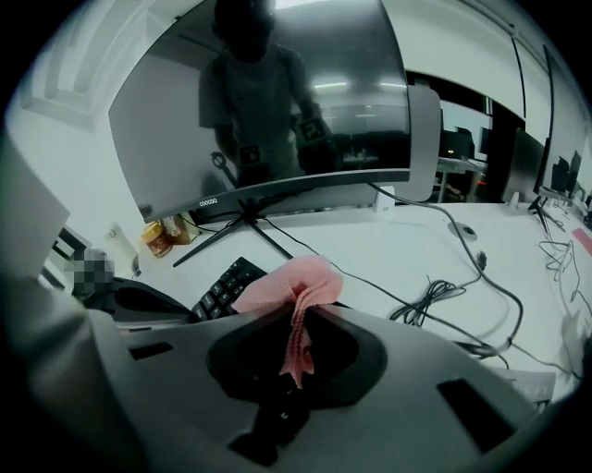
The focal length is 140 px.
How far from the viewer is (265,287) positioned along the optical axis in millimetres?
118

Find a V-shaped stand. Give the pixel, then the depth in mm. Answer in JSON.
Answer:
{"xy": [242, 223], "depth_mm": 319}

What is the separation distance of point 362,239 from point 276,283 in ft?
0.57

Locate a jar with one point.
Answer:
[158,239]

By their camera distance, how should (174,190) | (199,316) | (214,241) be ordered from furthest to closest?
(214,241) > (174,190) > (199,316)

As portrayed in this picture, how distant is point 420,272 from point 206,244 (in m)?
0.41

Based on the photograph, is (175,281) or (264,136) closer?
(264,136)

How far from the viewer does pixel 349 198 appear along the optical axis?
0.29m

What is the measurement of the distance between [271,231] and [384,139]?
0.26 m

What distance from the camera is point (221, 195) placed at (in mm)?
205

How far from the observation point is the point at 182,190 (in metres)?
0.21

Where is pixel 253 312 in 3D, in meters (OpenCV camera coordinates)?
(-0.030, 0.052, 0.084)

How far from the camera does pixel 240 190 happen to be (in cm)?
19.7

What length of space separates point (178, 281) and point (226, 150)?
0.27 metres

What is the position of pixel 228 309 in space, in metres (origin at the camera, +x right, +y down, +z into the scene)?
(-0.079, 0.083, 0.135)

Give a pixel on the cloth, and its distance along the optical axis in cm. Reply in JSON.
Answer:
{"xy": [289, 289], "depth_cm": 11.0}

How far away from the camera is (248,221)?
0.31 metres

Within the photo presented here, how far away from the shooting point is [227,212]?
33.3 centimetres

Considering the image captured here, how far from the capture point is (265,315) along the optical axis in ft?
0.27

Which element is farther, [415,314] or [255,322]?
[415,314]
